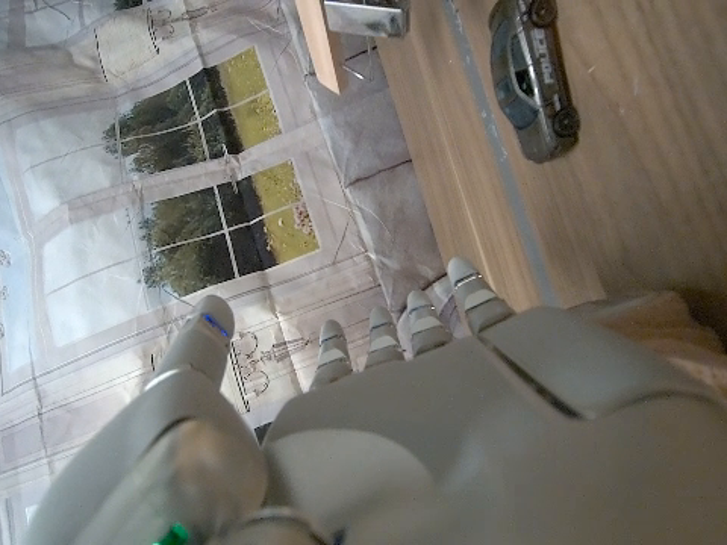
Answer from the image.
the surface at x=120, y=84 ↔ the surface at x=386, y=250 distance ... 53.6 cm
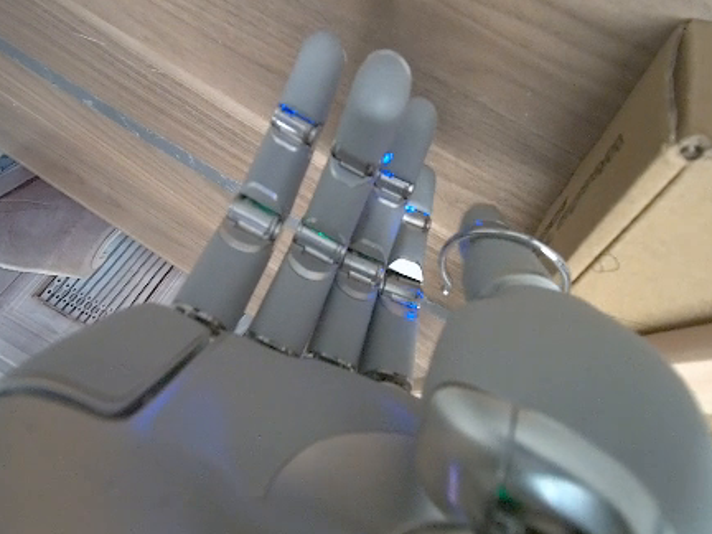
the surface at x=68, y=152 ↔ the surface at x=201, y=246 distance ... 18.9 cm
